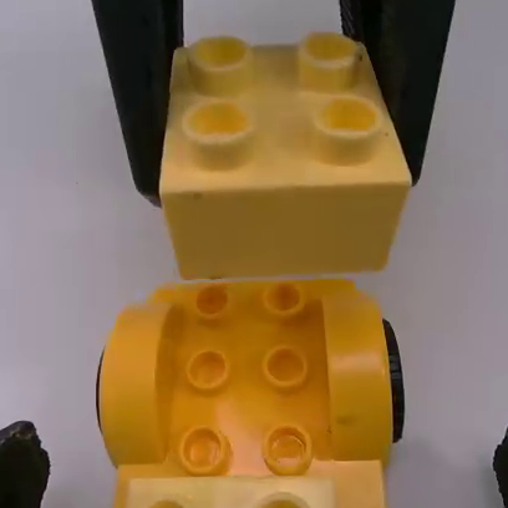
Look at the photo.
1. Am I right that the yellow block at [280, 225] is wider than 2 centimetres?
Yes.
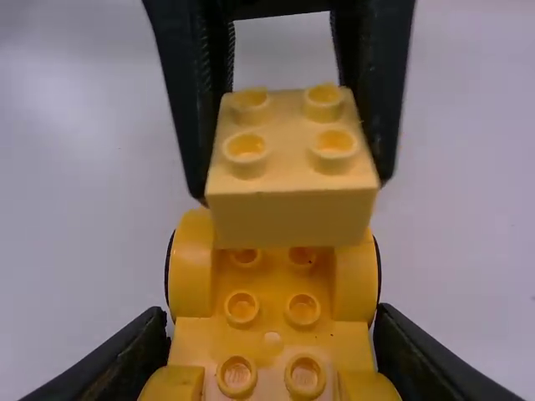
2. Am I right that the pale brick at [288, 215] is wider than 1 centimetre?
Yes.
